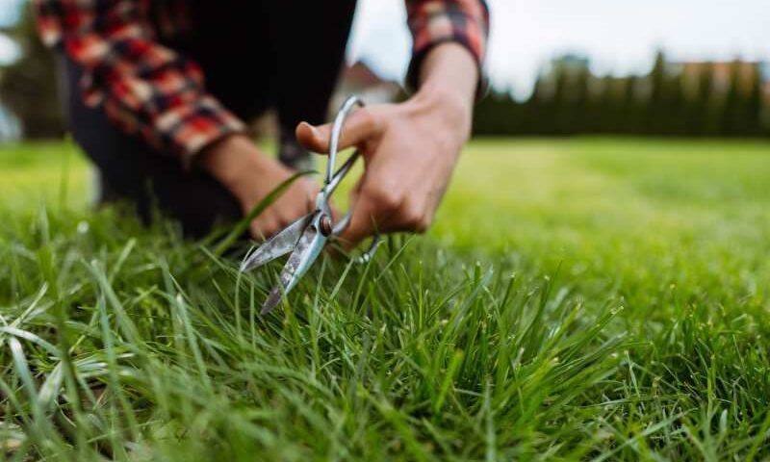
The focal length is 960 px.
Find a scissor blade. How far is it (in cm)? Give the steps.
Position in the image: (295, 266)
Edge pixels: (264, 314), (318, 232)
Size in the image = √((318 - 264)² + (314 - 232)²) = 98 px
True size ≈ 6.6 cm
Distance = focal length · true size / size in the image = 960 · 6.6 / 98 = 64.7 cm
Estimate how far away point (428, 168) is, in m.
0.783
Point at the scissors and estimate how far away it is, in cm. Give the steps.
Position in the image: (310, 225)
Edge pixels: (264, 314), (362, 102)
Size in the image = √((362 - 264)² + (314 - 102)²) = 234 px
True size ≈ 16.1 cm
Distance = focal length · true size / size in the image = 960 · 16.1 / 234 = 66.1 cm
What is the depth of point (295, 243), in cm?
66.2
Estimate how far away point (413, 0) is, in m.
0.938
